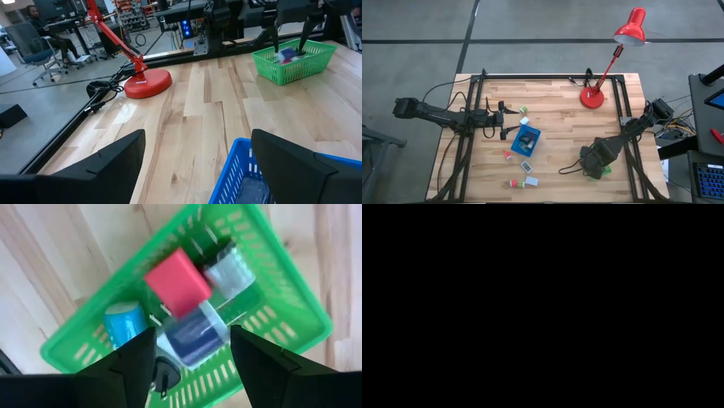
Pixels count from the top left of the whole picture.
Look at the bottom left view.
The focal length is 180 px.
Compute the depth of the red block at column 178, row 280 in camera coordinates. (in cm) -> 11.6 cm
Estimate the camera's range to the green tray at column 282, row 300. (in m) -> 0.129 m
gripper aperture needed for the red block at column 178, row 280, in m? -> 0.030 m
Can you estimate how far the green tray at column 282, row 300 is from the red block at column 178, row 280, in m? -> 0.076 m
